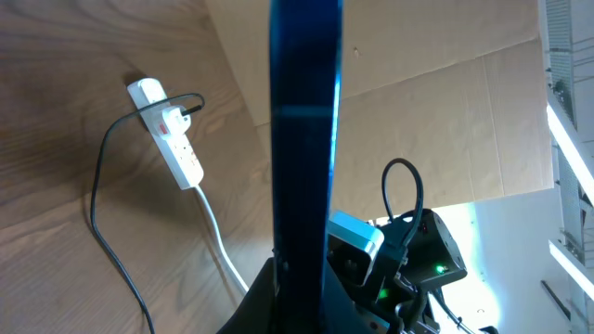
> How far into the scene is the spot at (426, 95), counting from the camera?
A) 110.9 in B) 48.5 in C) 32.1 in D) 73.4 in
C) 32.1 in
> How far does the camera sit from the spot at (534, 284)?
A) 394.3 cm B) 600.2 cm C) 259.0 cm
A) 394.3 cm
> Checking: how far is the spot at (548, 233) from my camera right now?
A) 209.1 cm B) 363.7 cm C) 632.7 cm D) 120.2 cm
B) 363.7 cm
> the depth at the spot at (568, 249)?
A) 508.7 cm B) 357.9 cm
B) 357.9 cm
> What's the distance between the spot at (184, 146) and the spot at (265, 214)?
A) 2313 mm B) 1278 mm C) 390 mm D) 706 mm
C) 390 mm
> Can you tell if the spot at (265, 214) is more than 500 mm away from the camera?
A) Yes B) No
A) Yes
